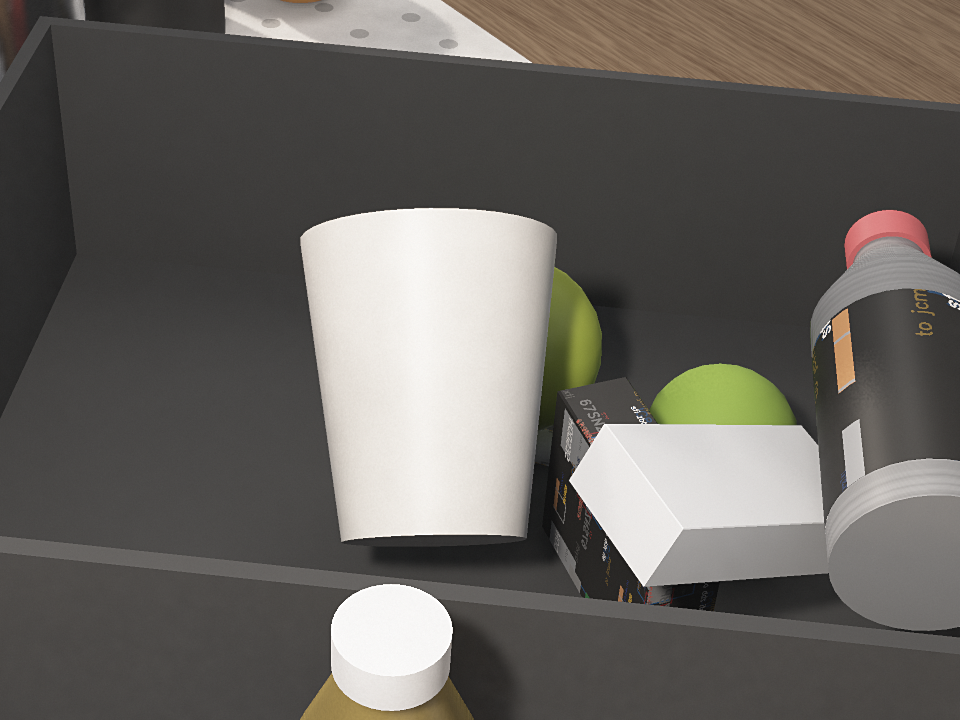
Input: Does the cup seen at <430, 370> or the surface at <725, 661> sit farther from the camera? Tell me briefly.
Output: The cup seen at <430, 370> is more distant.
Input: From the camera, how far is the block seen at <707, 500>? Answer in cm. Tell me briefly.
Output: 52.7 cm or so.
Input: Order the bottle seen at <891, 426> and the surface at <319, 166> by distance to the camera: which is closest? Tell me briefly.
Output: Should be the bottle seen at <891, 426>.
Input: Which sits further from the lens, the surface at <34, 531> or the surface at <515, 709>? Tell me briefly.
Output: The surface at <34, 531> is further.
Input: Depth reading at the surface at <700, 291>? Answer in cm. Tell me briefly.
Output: Somewhere near 76.4 cm.
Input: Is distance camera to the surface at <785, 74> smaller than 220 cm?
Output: No.
